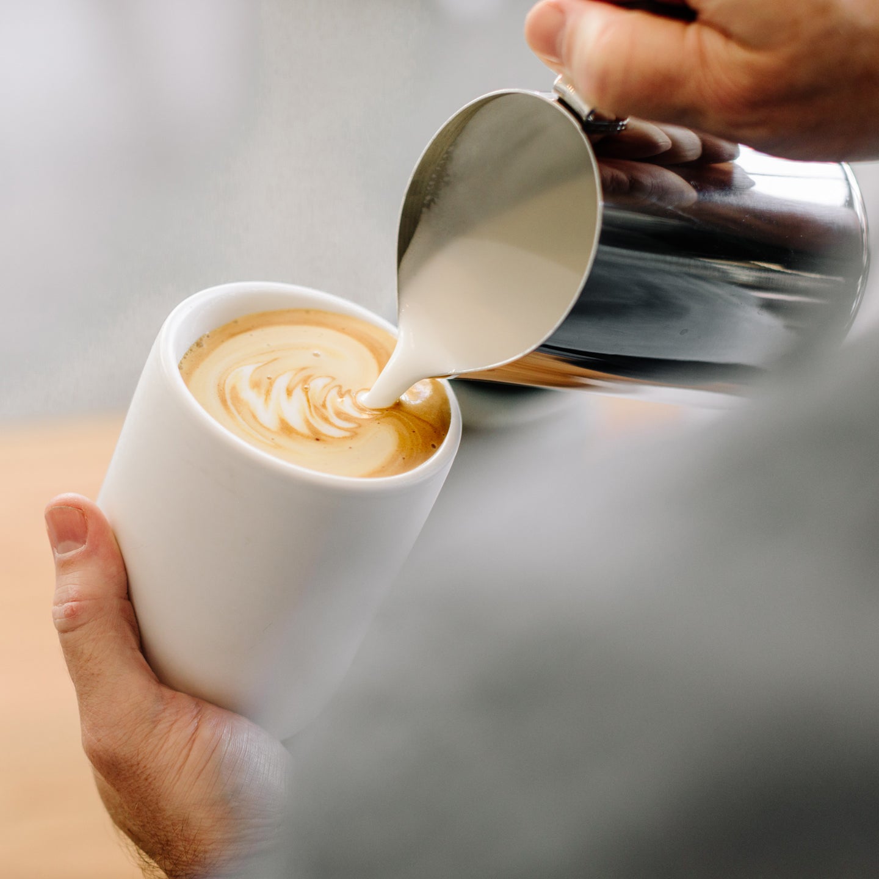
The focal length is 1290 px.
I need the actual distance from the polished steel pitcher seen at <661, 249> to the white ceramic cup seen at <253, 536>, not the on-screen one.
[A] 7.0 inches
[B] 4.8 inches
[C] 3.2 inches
[B] 4.8 inches
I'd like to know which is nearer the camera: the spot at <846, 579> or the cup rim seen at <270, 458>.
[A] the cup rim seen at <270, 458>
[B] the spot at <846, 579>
[B] the spot at <846, 579>
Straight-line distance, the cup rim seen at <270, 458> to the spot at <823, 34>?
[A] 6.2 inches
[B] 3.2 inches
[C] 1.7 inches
[A] 6.2 inches
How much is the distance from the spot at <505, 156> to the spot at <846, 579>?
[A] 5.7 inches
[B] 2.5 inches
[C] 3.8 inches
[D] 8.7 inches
[A] 5.7 inches
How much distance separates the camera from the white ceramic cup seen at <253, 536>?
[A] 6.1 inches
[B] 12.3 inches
[B] 12.3 inches
